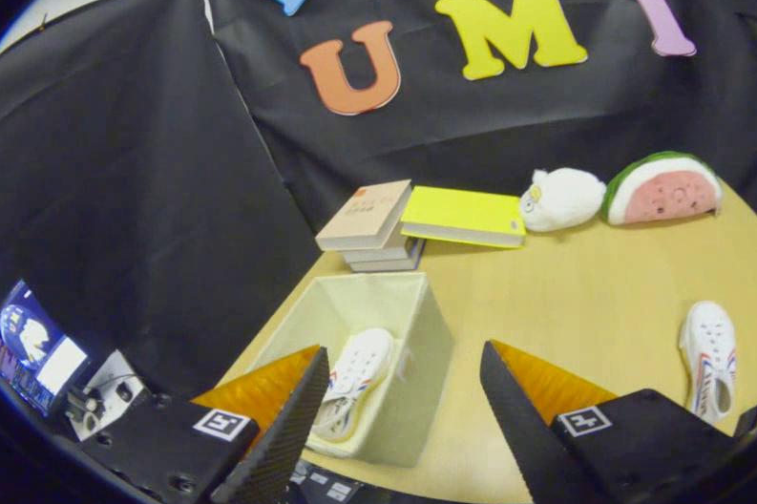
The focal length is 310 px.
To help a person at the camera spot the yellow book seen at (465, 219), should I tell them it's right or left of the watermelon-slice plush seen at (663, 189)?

left

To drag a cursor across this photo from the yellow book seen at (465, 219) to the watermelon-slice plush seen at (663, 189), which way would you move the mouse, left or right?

right

